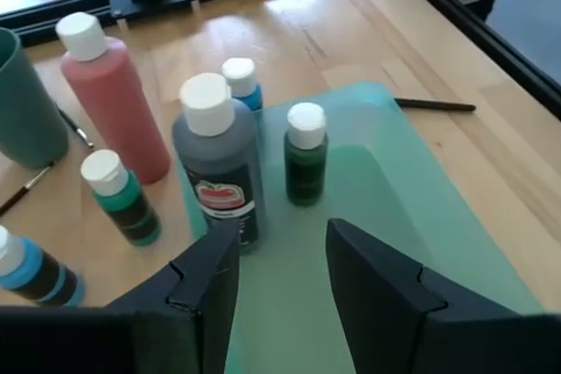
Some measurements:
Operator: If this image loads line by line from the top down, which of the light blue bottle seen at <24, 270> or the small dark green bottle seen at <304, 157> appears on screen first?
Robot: The small dark green bottle.
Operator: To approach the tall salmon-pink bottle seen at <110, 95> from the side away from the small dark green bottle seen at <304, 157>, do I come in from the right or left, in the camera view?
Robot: Left.
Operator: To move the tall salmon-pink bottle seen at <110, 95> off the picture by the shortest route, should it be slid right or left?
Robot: Left.
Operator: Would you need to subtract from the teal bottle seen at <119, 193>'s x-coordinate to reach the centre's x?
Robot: No.
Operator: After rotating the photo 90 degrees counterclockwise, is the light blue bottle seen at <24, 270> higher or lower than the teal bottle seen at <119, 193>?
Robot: Lower.
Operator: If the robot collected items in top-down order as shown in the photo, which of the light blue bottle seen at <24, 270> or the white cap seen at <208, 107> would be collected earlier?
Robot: The white cap.
